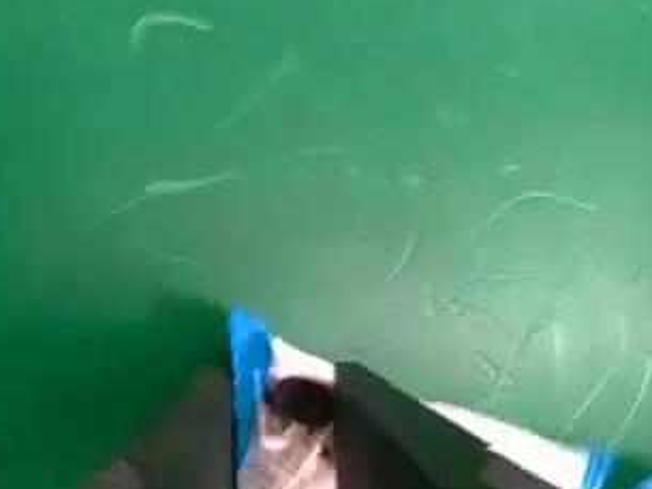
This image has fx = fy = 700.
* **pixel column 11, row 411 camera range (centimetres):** 9.6
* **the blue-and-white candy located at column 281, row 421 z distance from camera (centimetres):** 10.6
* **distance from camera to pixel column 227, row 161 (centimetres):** 11.1
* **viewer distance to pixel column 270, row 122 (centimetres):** 11.5
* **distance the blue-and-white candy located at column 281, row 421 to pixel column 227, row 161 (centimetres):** 4.2
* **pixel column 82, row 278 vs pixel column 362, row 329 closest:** pixel column 82, row 278
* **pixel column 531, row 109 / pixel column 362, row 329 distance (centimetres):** 5.5
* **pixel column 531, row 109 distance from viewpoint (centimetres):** 14.0
